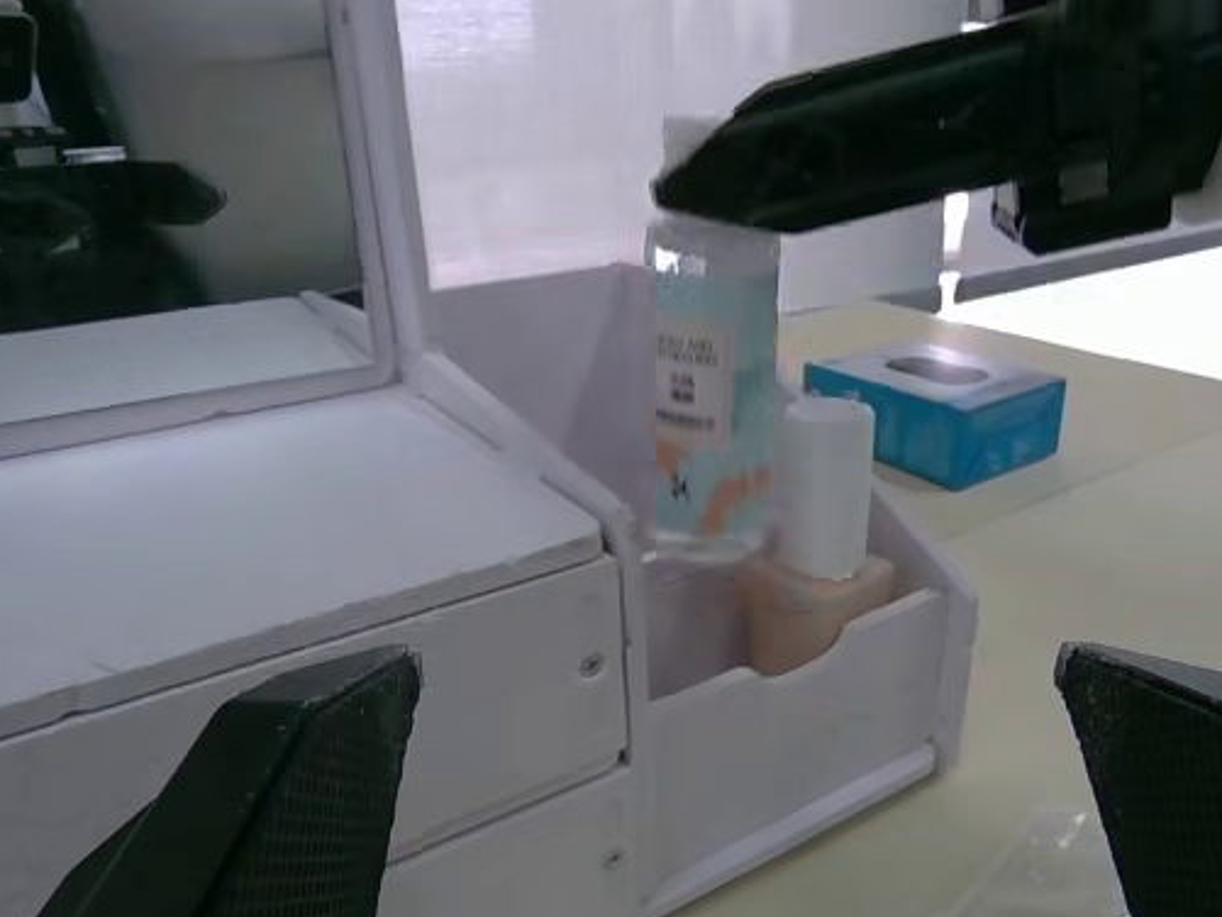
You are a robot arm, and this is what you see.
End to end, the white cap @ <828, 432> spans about 4.9 centimeters.
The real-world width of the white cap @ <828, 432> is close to 2.7 centimeters.
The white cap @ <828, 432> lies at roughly 25.6 centimeters from the camera.
